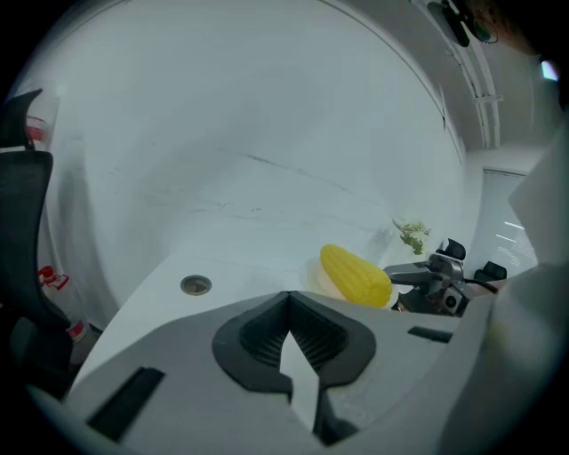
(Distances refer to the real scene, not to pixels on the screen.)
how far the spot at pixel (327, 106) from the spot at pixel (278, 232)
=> About 435 millimeters
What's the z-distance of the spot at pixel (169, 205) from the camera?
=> About 292 millimeters
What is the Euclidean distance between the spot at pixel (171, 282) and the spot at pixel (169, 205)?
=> About 200 millimeters
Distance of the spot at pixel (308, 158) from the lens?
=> About 362 millimeters
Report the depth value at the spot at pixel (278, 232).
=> About 398 millimeters
